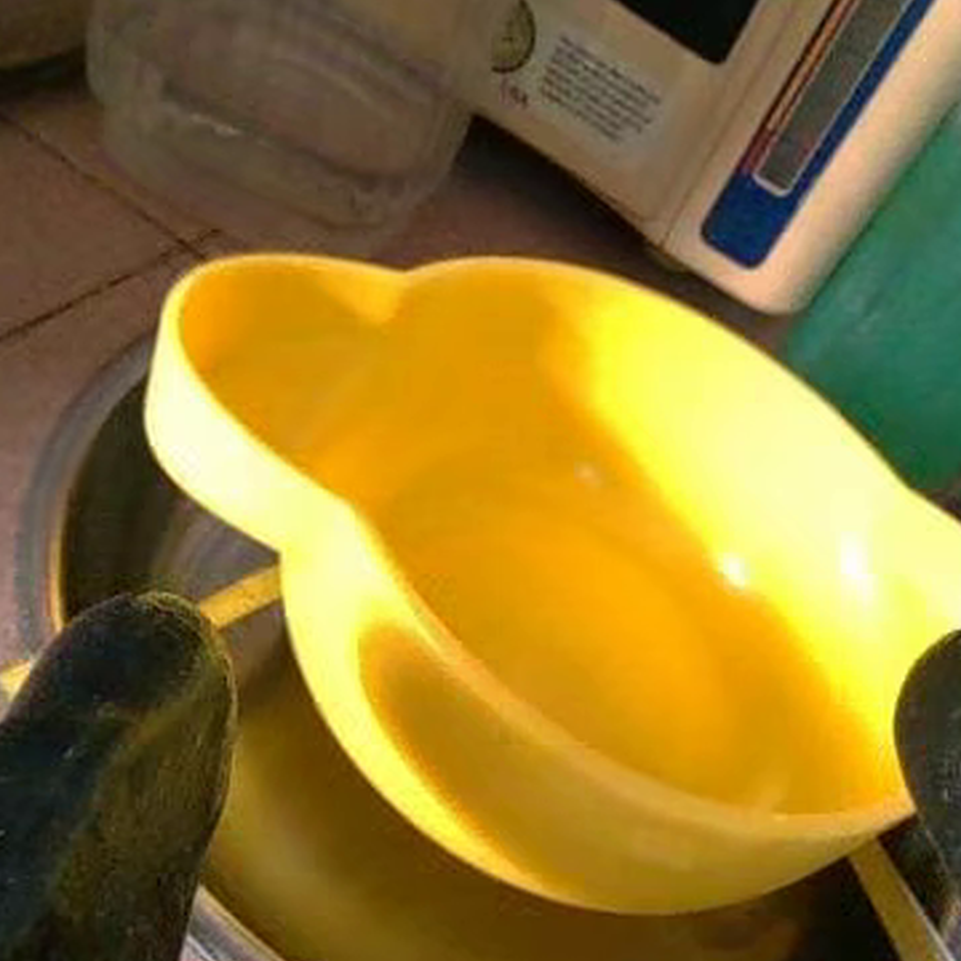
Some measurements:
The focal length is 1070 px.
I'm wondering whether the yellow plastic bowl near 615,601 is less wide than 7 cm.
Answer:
Nope.
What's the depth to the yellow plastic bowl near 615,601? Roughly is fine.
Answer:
20 cm.
